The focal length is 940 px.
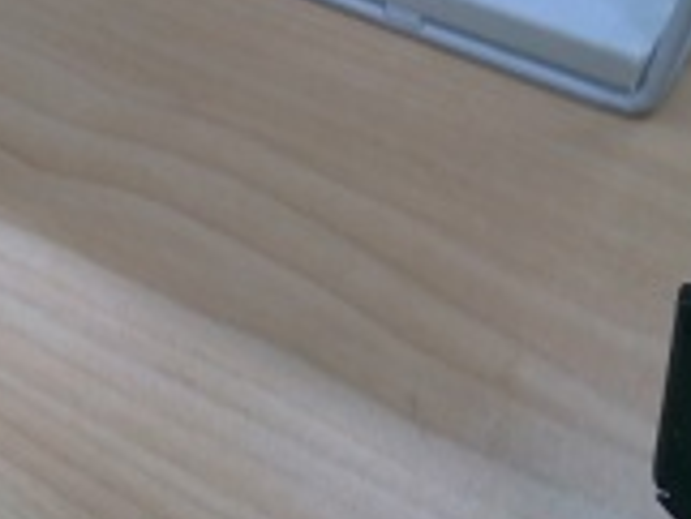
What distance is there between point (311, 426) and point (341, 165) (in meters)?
0.062

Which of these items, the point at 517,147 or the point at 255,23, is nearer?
the point at 517,147

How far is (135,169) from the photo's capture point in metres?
0.199

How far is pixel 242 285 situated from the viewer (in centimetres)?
18.3

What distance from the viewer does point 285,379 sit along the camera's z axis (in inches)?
6.74

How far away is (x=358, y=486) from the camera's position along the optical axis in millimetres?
160

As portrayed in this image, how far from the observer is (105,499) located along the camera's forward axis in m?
0.155

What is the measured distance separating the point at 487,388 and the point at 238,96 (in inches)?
3.48

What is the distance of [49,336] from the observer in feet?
0.567

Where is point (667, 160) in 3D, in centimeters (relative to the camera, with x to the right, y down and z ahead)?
(6.7, -2.1, 20.8)

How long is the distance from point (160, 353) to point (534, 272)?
74mm

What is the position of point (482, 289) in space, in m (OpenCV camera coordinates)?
(0.026, 0.006, 0.186)

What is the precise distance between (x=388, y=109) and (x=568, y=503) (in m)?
0.095

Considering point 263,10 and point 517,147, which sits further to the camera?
point 263,10

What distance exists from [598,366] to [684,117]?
0.229 ft

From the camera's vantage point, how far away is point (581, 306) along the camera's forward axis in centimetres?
18.5

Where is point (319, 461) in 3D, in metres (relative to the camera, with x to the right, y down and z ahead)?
(-0.005, 0.035, 0.162)

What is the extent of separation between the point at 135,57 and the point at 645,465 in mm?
141

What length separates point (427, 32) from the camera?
0.224 metres

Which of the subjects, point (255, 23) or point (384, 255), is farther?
point (255, 23)

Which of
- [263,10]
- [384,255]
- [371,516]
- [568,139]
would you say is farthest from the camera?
[263,10]

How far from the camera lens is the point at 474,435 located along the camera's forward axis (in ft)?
0.548

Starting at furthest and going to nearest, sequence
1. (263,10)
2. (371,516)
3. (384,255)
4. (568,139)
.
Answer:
(263,10)
(568,139)
(384,255)
(371,516)
